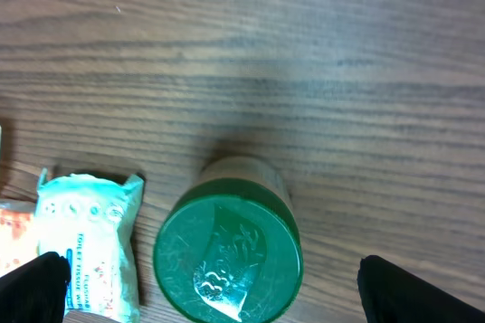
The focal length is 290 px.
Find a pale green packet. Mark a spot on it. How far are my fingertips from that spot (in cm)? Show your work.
Where the fingertips would meet: at (218, 269), depth ~ 9.5 cm
Pale green packet: at (88, 207), depth ~ 19.9 cm
Ahead = object depth - fingertip depth = 19.9 - 9.5 = 10.4 cm
Right of the fingertips ~ -8.9 cm
Down from the fingertips ~ -0.3 cm
Straight-line distance = sqrt(ahead**2 + right**2 + down**2) = sqrt(10.4**2 + (-8.9)**2 + (-0.3)**2) = 13.7 cm
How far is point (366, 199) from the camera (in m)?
0.192
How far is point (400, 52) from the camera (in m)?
0.173
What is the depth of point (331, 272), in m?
0.206
